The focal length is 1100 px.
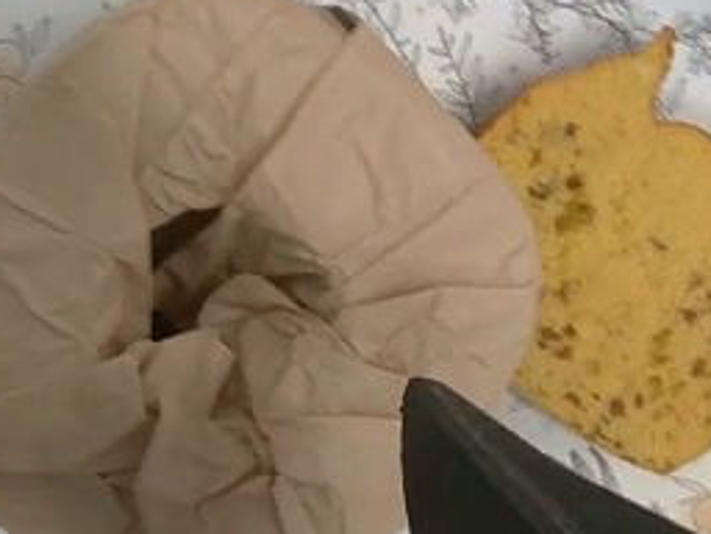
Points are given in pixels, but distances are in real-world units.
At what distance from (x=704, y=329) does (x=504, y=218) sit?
5.21 inches

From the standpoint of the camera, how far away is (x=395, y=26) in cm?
29.1

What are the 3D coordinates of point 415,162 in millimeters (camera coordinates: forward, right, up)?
(185, 9, 17)

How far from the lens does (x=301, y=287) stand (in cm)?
18.7

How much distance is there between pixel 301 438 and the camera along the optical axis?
181 mm

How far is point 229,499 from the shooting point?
0.180 metres

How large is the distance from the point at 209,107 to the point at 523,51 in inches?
5.67

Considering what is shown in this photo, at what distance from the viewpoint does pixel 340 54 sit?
7.12 inches

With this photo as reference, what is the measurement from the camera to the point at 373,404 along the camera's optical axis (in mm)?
184

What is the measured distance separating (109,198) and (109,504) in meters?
0.052

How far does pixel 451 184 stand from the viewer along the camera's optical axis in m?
0.187

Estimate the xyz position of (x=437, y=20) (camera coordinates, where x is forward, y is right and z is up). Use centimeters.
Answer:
(29.3, 2.1, 6.5)

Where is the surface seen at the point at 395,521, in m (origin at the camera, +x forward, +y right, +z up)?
(0.191, 0.007, -0.044)

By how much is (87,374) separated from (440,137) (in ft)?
0.232

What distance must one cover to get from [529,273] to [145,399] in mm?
68

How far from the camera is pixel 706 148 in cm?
29.0

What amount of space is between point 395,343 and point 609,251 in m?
0.122

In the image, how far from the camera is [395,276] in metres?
0.185
